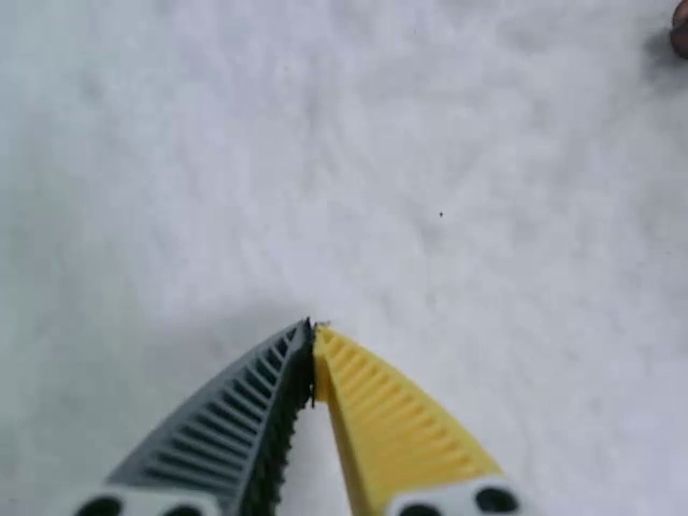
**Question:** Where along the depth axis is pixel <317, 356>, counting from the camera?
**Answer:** 0.114m

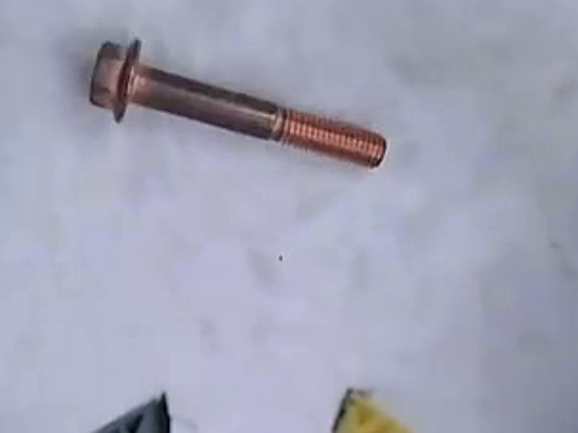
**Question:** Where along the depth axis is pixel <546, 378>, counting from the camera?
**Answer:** 0.250m

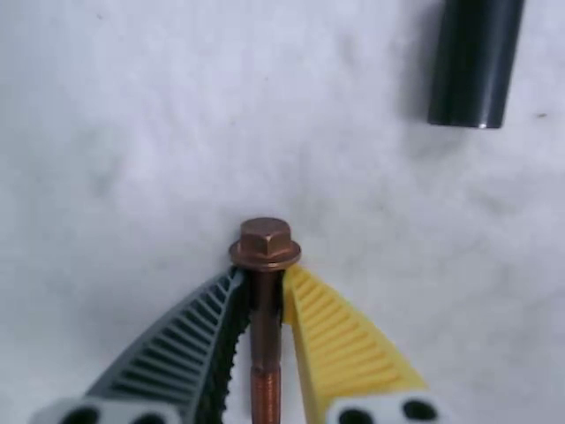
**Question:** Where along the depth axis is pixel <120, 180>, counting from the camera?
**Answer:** 0.119m

